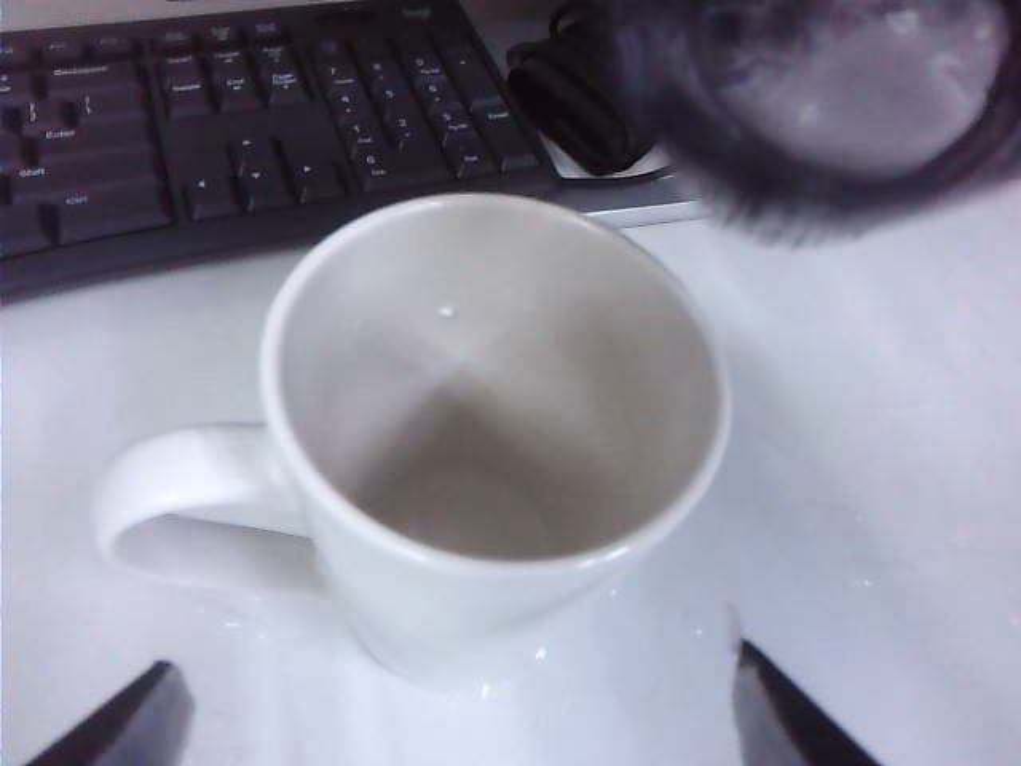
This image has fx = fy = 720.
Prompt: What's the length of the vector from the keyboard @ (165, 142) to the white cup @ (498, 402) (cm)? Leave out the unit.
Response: 18.1

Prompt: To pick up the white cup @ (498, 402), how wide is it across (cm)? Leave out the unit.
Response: 7.4

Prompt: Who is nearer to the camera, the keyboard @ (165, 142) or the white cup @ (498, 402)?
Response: white cup

